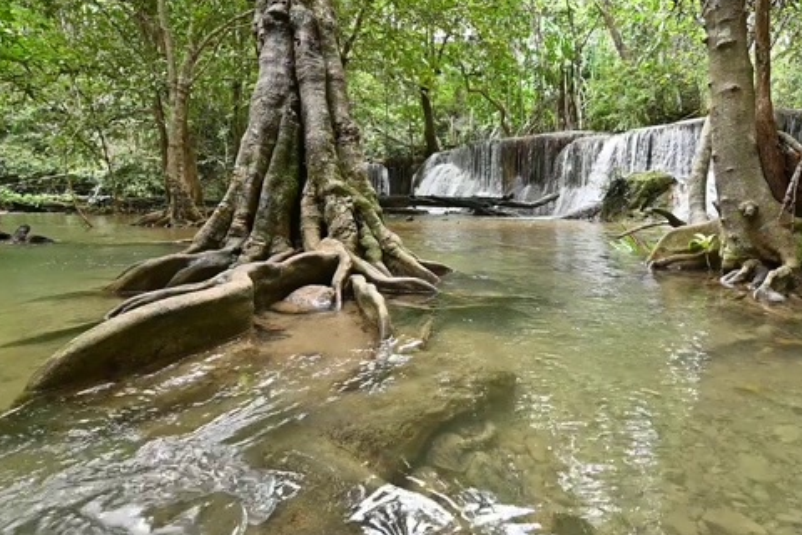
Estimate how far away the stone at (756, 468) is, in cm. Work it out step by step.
Edge pixels: (739, 468), (776, 469)
Real span ≈ 12.2 cm
Span in pixels = √((776 - 739)² + (469 - 468)²) = 37 px
Focal length ≈ 550 px
Distance from the camera = focal length × real span / span in pixels = 550 × 12.2 / 37 = 181.4 cm
